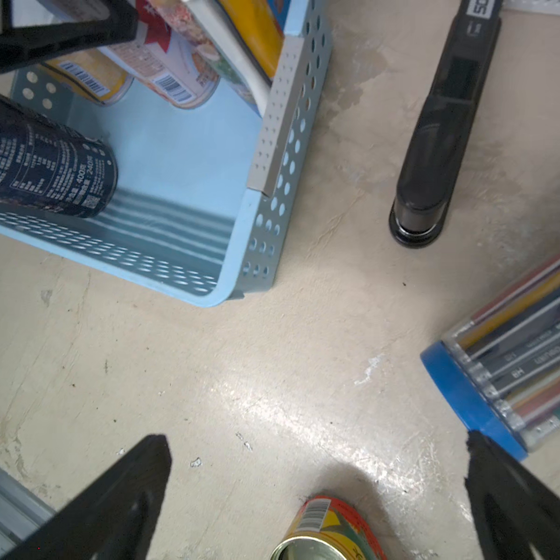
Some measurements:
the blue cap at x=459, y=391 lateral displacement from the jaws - Right: 7 cm.
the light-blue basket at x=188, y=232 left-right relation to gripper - Left.
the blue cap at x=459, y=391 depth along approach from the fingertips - 5 cm.
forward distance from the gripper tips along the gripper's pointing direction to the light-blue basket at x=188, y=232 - 20 cm.
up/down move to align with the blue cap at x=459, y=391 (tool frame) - Down: 3 cm.
